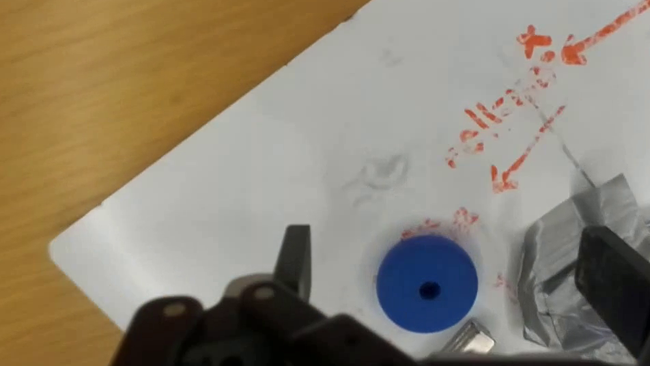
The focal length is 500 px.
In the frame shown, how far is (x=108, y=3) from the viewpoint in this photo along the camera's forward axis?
0.578 ft

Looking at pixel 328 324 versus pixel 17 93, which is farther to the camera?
pixel 17 93

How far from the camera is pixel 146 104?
186 millimetres

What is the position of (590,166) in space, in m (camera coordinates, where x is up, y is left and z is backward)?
(0.006, -0.102, -0.187)

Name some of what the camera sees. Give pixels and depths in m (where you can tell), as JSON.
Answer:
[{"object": "blue ring", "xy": [425, 268]}, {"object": "whiteboard", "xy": [240, 164], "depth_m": 0.189}]

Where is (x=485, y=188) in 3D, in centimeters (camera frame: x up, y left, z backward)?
(-0.2, -6.2, -19.0)

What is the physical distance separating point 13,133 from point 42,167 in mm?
15

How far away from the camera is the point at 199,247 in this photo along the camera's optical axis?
0.199 meters

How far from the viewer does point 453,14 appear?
172mm

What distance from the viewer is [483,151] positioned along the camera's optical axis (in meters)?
0.186

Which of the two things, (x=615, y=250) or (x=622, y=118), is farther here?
(x=622, y=118)

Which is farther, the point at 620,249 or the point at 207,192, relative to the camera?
the point at 207,192

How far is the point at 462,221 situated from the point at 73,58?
155 mm

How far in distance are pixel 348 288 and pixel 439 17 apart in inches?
4.31

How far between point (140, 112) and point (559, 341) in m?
0.184

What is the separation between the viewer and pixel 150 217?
7.69 inches

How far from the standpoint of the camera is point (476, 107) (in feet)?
0.594

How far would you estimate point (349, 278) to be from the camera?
20.2 centimetres
